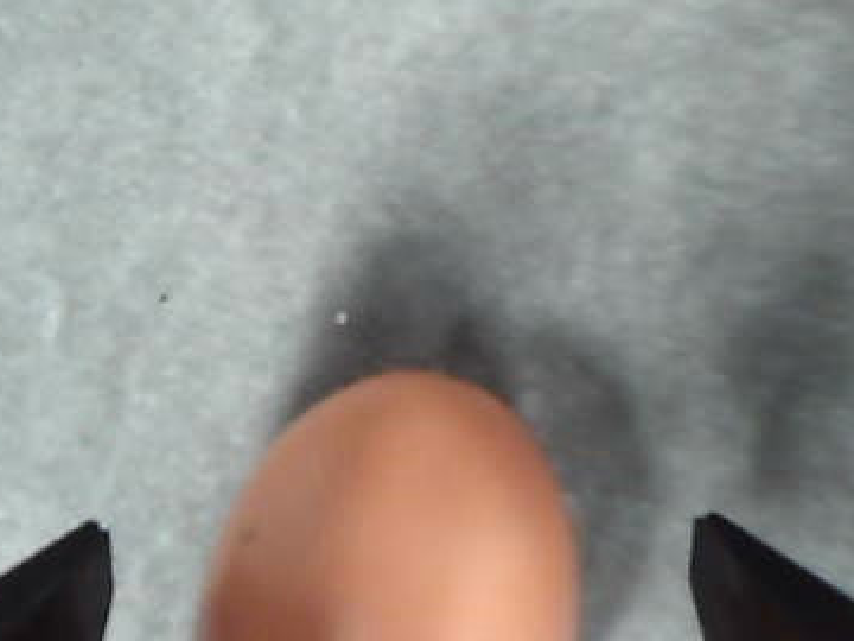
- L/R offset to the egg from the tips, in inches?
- Left 0.1 inches.
